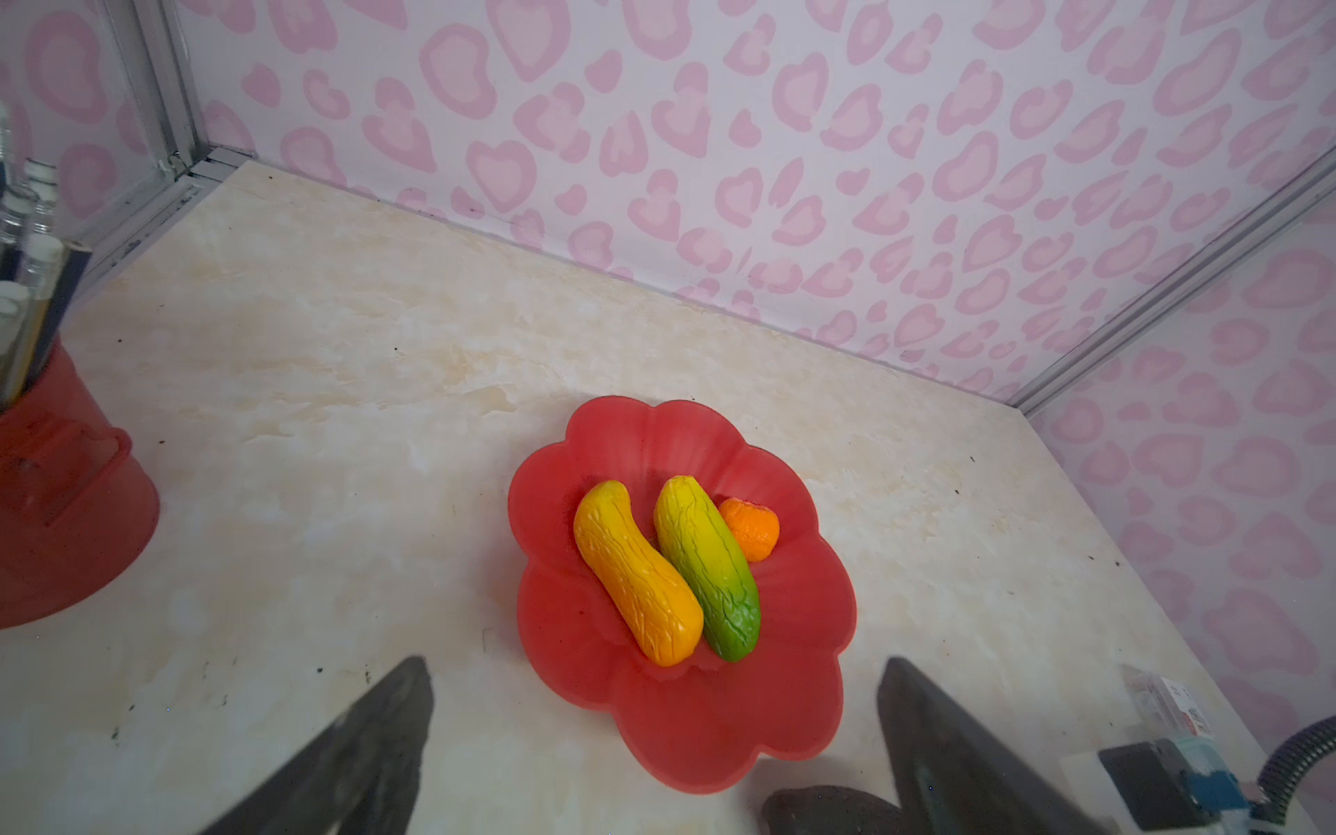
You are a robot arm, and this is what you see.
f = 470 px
Input: Need to know the nearer one: the yellow-green oblong fruit at <698, 543> or the bowl.
Output: bowl
Input: Please work out how wide the bowl is. I need it in inches. Number only.
Output: 9.7
